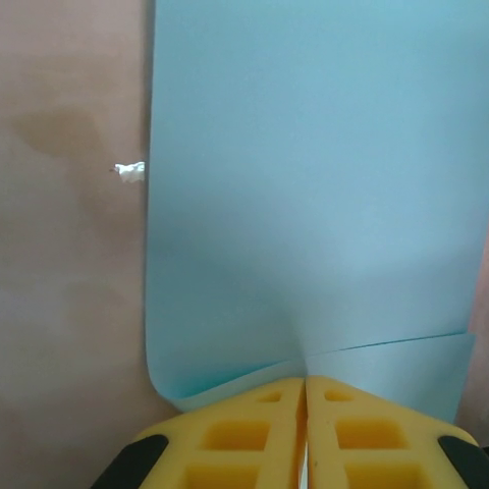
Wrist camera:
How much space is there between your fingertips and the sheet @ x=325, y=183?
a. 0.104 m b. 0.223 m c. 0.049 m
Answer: c
